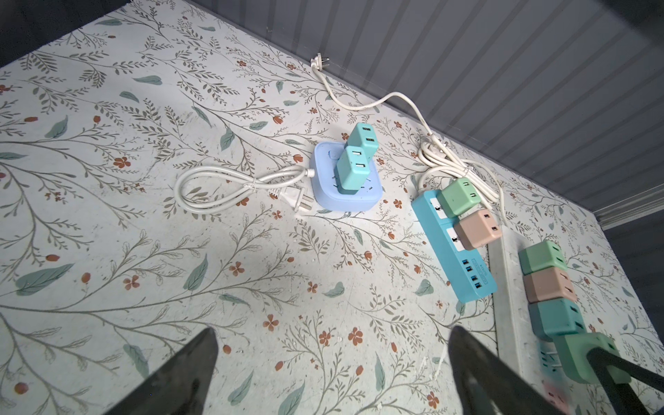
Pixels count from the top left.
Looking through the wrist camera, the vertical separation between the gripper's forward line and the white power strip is 197 mm down.
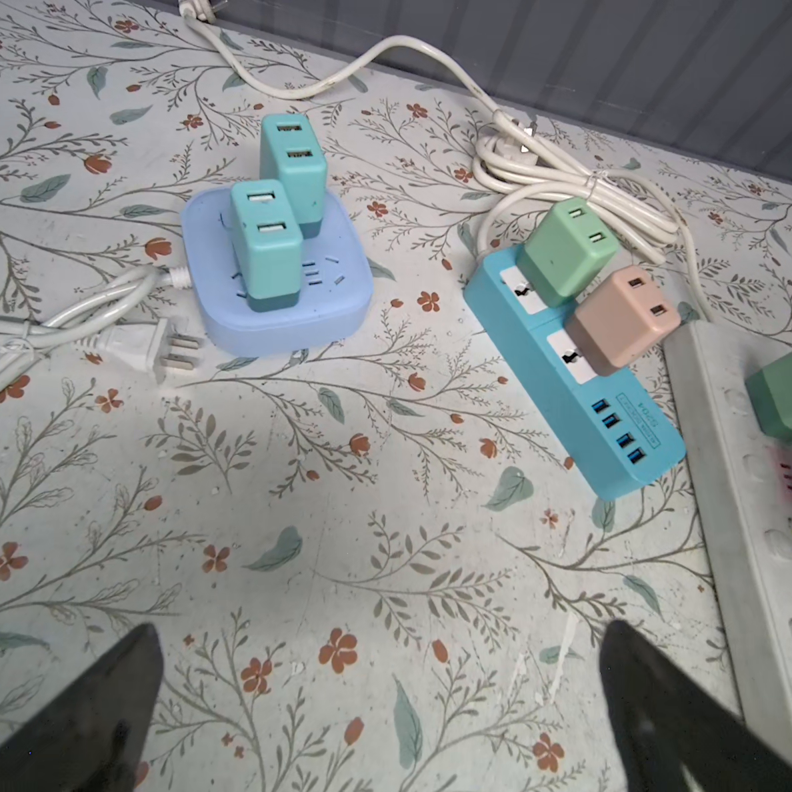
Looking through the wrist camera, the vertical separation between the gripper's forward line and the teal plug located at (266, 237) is 56 mm up.
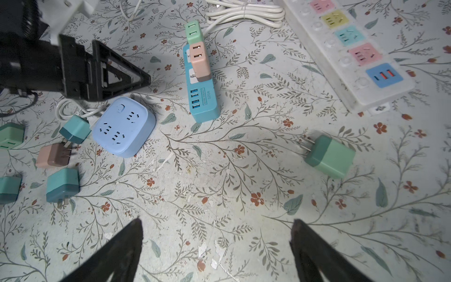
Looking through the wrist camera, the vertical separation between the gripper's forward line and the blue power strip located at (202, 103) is 14 mm up.
